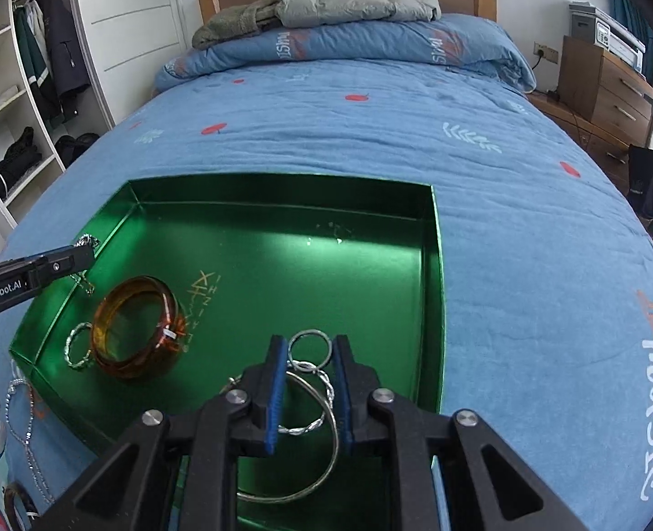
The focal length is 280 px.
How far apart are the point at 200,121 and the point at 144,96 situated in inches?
46.36

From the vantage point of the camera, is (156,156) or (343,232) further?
(156,156)

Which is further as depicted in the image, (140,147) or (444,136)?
(140,147)

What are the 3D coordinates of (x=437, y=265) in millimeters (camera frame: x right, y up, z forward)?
(60, 0, 144)

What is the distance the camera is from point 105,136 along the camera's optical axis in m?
0.570

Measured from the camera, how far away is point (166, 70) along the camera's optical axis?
0.842 m

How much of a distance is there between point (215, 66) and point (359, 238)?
44.19 inches

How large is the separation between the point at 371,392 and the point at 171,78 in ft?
4.391

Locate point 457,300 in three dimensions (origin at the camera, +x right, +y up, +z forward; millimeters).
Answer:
(84, -22, 164)

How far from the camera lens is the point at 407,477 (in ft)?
0.155

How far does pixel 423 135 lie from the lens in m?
0.328

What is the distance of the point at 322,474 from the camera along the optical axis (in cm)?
10.0

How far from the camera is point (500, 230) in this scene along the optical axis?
20.4cm

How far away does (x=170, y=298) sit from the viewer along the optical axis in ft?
0.523

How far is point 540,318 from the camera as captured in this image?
0.148 metres

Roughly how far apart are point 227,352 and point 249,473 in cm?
7.1

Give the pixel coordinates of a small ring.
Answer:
[310,348]

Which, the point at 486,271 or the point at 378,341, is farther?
the point at 486,271
